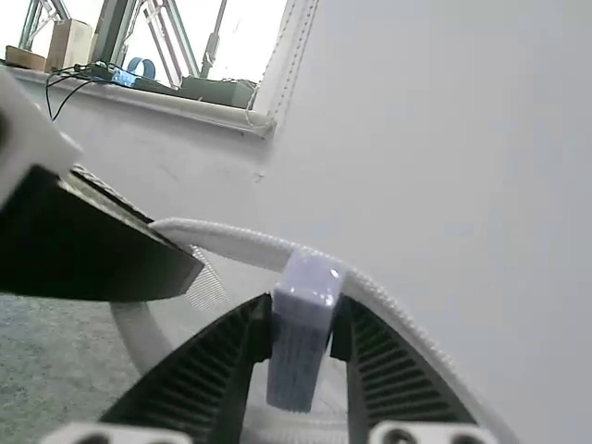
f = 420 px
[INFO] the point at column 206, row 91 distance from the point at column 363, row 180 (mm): 422
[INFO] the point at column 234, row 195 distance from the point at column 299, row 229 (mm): 135
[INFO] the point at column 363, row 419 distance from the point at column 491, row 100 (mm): 461
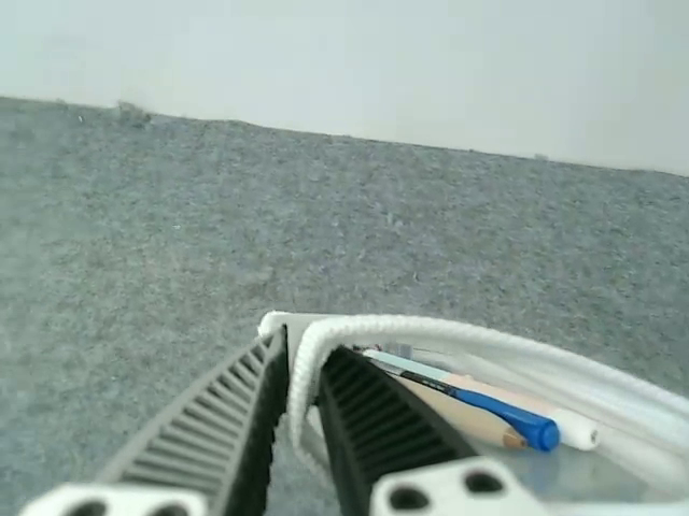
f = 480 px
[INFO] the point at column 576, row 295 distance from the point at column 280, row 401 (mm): 270
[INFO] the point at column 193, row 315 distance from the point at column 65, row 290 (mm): 82
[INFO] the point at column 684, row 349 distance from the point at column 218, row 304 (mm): 294
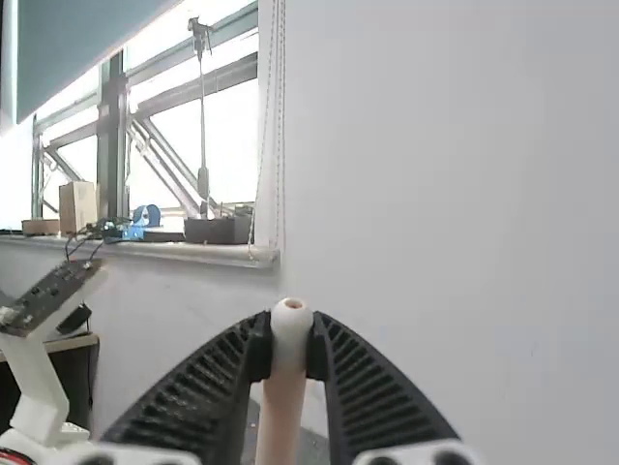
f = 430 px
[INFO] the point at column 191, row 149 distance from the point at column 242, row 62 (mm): 262
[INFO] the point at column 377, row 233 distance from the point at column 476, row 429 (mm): 271
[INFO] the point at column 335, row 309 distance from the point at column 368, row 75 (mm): 351
